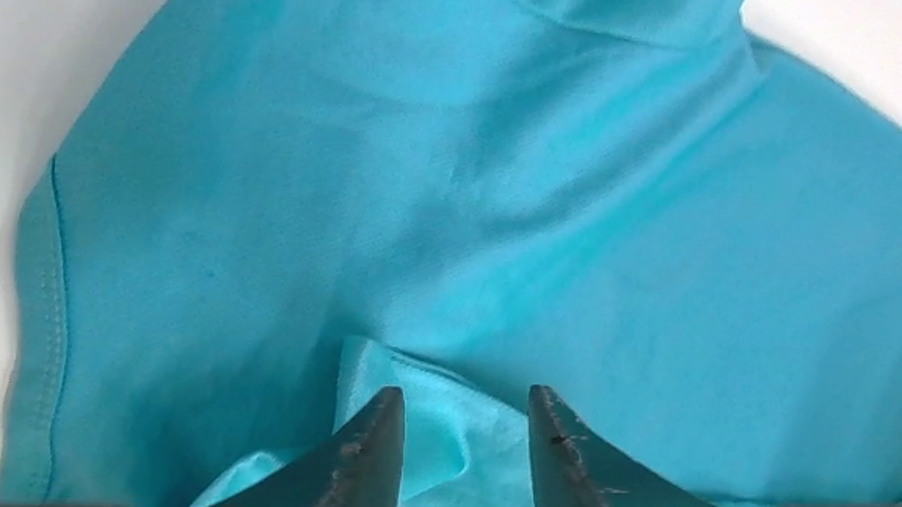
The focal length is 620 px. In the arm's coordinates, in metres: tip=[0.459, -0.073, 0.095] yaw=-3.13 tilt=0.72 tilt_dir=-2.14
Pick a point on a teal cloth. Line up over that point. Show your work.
Teal cloth: pixel (463, 176)
Where the gripper would land: (381, 318)
Offset right in the picture ~ 0.032 m
Offset up in the picture ~ 0.045 m
Picture right, in the arm's axes = (cos(yaw), sin(yaw)) = (cos(-3.13), sin(-3.13)) = (-1.000, -0.012)
Picture up, in the arm's axes = (-sin(yaw), cos(yaw)) = (0.012, -1.000)
Move = offset right * picture right + offset up * picture up = 0.032 * (-1.000, -0.012) + 0.045 * (0.012, -1.000) = (-0.031, -0.045) m
New position = tip + move = (0.459, -0.073) + (-0.031, -0.045) = (0.428, -0.118) m
Length of the move = sqrt((-0.031)**2 + (-0.045)**2) = 0.055 m
Already lined up (within 0.02 m)? 0.055 >= 0.02, so no
